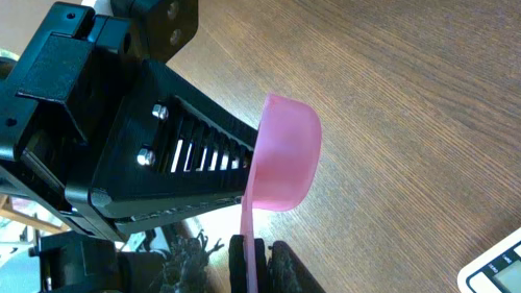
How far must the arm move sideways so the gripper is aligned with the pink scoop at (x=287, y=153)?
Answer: Right: 1.8cm
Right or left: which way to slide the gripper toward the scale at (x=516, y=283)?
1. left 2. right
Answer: 2.
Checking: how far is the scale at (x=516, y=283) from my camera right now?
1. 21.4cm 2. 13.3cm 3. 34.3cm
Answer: 1.
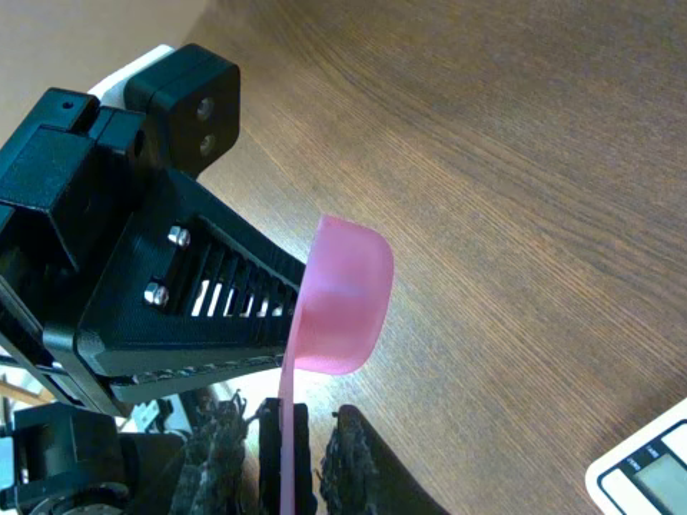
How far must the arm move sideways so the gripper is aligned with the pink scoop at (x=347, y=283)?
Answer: Right: 1.5cm
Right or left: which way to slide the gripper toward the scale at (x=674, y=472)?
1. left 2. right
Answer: 2.
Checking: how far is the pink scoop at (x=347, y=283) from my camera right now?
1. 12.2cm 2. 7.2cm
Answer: 1.
